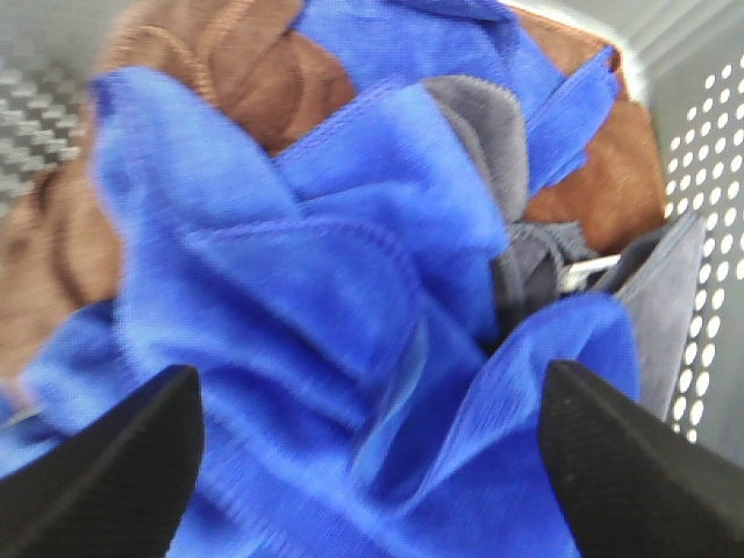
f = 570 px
gap fingertips the grey perforated basket at (709, 176)	18.2 centimetres
gripper centering move for the grey cloth at (494, 128)	right by 5.5 centimetres, then up by 3.6 centimetres
planar fingertip move to the towel at (348, 292)	left by 0.6 centimetres, then up by 0.0 centimetres
claw tip to the brown cloth at (234, 58) distance	16.6 centimetres
